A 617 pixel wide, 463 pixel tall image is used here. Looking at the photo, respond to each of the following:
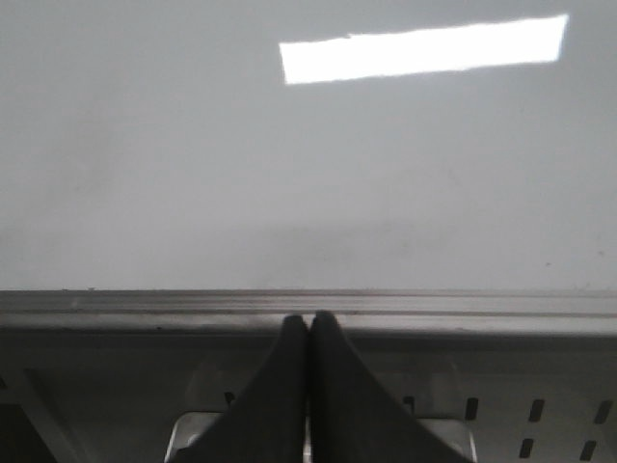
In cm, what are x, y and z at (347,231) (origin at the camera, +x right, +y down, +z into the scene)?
(1.6, 0.4, 21.3)

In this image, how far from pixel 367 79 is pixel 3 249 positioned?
7.81 inches

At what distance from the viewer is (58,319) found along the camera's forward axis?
0.733 feet

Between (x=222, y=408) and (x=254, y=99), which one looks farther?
(x=222, y=408)

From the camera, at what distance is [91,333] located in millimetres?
221

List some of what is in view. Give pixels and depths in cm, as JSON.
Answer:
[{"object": "metal strip", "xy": [308, 304], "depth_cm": 20.9}]

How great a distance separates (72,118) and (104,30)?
4.9cm

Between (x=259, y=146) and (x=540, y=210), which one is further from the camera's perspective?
(x=259, y=146)

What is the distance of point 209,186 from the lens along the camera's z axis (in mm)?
227

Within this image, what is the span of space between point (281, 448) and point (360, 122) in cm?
17.7

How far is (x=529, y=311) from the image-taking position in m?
0.193

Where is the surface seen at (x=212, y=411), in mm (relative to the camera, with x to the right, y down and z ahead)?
(-71, 135, 338)

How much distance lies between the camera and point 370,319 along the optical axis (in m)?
0.203

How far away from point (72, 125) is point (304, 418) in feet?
0.733

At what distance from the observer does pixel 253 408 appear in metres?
0.074

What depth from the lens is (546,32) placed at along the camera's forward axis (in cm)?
21.4

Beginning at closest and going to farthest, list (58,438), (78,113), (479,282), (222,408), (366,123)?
(479,282), (366,123), (78,113), (222,408), (58,438)

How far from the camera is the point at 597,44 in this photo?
0.692 ft
